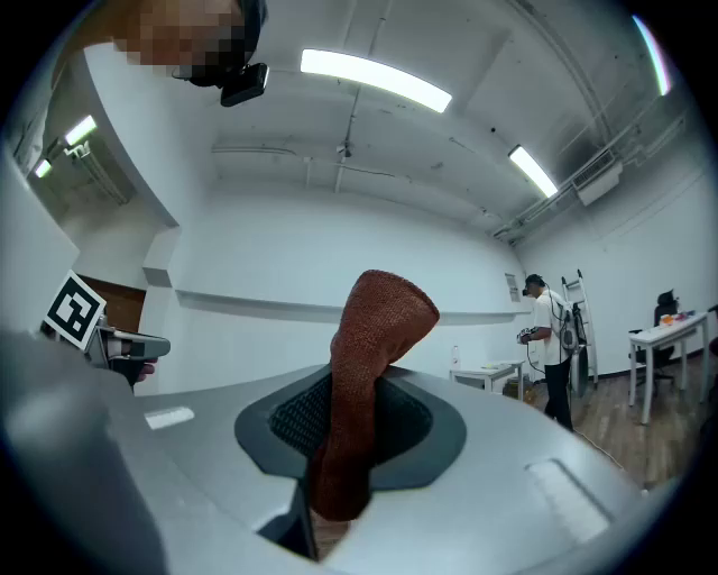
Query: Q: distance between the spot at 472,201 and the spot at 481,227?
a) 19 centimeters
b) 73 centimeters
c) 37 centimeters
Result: b
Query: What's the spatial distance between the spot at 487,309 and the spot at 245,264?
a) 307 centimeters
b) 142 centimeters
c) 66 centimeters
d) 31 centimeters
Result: a
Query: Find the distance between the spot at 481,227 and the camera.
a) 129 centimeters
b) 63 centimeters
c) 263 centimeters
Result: c
